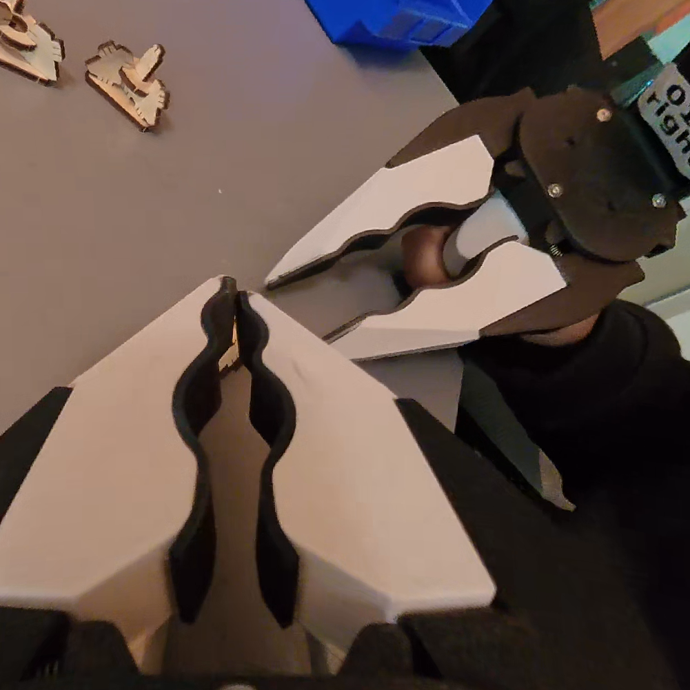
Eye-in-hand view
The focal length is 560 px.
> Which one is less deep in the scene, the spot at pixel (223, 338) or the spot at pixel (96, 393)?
the spot at pixel (96, 393)
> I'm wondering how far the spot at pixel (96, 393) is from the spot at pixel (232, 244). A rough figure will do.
142 millimeters
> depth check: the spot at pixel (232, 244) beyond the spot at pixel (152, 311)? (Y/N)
Y
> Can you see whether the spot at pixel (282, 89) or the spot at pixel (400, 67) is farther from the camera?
the spot at pixel (400, 67)
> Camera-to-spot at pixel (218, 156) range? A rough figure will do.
238 millimeters
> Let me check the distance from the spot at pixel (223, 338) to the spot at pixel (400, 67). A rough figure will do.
465 millimeters
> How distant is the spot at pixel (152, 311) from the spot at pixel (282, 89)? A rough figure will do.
197 millimeters
